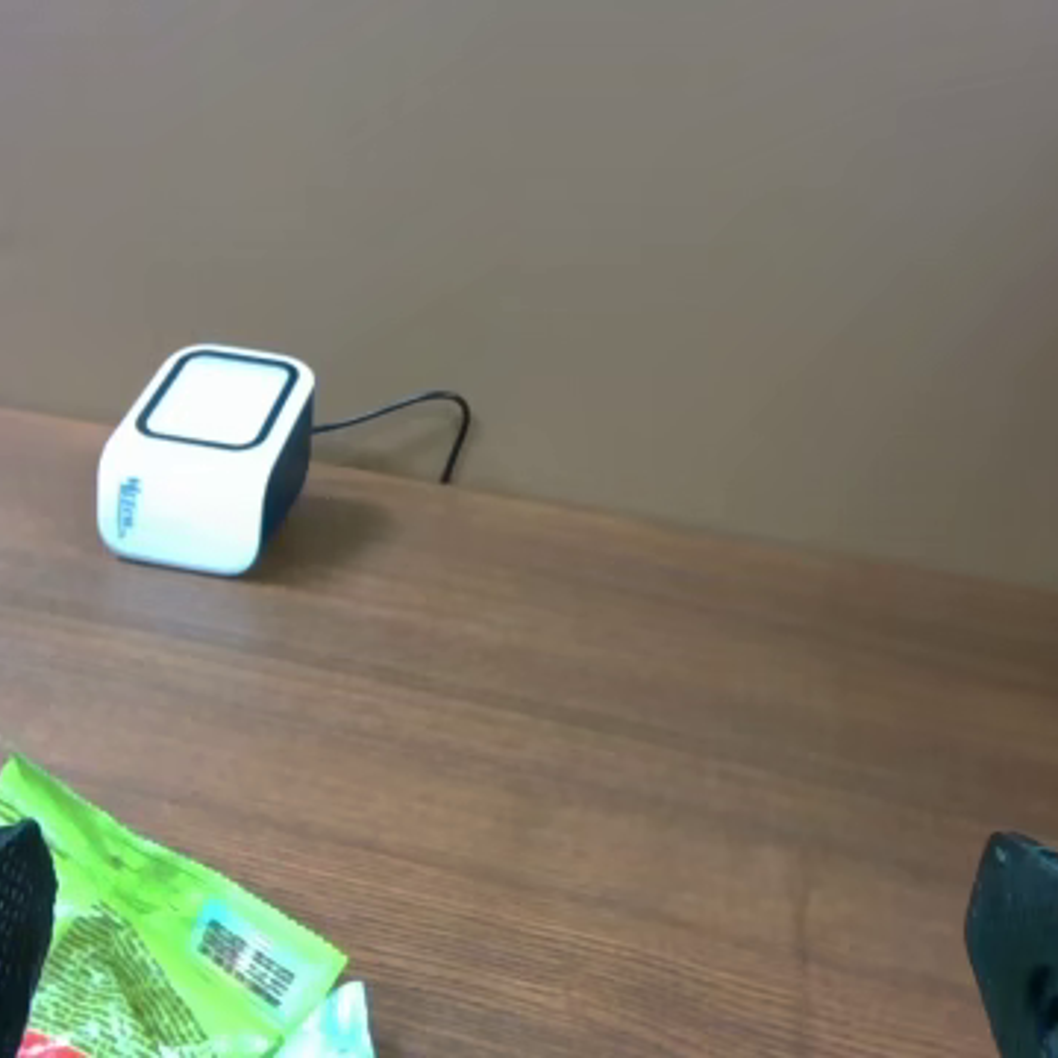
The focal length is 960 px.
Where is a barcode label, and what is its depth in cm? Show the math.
Pixel: (230, 944)
Edge pixels: (200, 920), (289, 996)
Size in pixels = √((289 − 200)² + (996 − 920)²) = 117 px
True size ≈ 3.3 cm
Distance from the camera = focal length × true size / size in pixels = 960 × 3.3 / 117 = 27.1 cm
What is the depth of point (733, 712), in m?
0.447
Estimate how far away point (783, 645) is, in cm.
50.8
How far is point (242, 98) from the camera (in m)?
0.567
